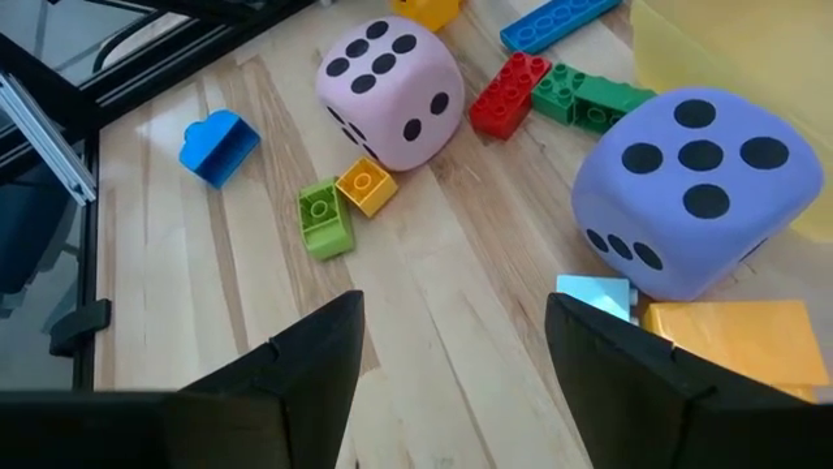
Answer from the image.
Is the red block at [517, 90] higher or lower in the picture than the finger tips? In the picture, the red block at [517, 90] appears higher than the finger tips.
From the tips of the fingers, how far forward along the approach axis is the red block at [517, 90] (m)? I'd say 0.229 m.
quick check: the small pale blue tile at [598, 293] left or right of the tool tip Pretty sure it's right.
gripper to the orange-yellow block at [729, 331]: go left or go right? Right, that's it.
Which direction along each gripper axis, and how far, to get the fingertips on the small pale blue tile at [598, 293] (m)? Go 0.090 m to the right, 0.057 m down and 0.114 m forward.
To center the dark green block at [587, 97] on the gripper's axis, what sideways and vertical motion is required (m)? Aligning the claw with the dark green block at [587, 97] in the gripper's frame takes 0.100 m to the right and 0.044 m up.
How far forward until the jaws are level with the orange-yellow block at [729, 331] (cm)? Approx. 7.3 cm.
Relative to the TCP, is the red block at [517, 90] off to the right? Yes
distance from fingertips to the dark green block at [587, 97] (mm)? Approximately 223 mm.
